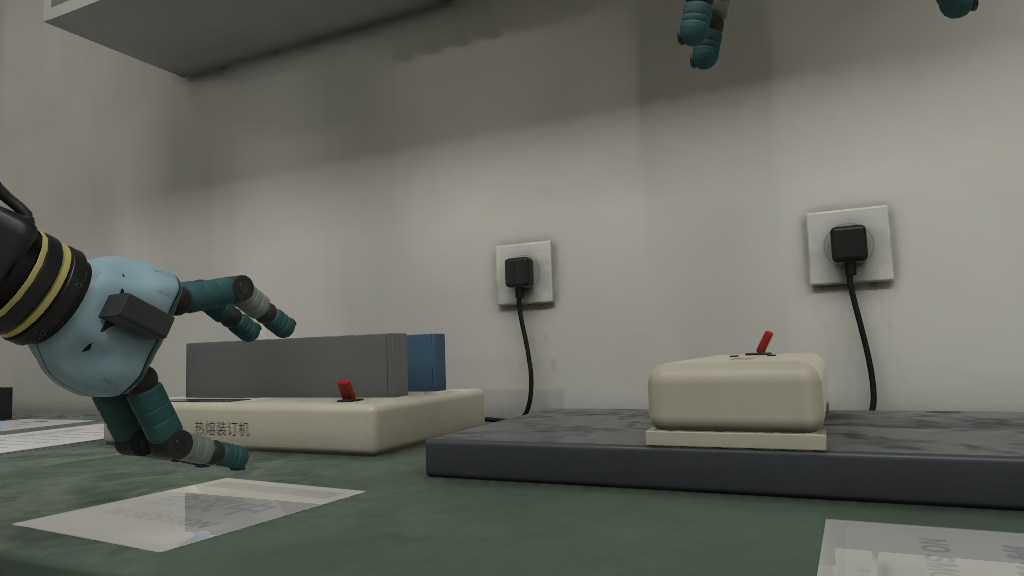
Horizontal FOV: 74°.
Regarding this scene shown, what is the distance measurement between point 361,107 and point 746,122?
1.933 feet

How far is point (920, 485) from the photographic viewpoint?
0.391m

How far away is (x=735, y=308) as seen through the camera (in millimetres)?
815

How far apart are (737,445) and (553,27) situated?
69.3cm

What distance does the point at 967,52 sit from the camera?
0.729 meters

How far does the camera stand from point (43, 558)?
35.0 cm

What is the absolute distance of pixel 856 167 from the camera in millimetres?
768

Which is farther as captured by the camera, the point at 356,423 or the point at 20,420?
the point at 20,420

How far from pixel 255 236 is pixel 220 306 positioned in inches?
29.54

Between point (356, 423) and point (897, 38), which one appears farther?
point (897, 38)

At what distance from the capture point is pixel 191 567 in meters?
0.324

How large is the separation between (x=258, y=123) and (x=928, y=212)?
101.2cm

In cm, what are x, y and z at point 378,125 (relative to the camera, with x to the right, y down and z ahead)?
(-20.9, -25.4, 106.2)

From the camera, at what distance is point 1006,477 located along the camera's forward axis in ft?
1.227

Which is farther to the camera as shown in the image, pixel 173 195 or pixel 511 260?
pixel 173 195

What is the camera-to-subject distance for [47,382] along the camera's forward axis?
1.379 metres

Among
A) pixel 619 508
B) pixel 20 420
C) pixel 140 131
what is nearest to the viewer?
pixel 619 508

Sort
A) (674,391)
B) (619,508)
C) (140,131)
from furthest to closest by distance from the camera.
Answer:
(140,131), (674,391), (619,508)

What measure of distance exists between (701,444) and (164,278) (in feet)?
1.163

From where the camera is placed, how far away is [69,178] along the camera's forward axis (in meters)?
1.392

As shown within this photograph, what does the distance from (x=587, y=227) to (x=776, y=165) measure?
0.243 meters

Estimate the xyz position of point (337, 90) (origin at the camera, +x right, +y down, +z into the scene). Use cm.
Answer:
(-28.4, -32.1, 110.2)

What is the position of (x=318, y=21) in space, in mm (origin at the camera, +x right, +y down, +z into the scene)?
(-304, -418, 1065)
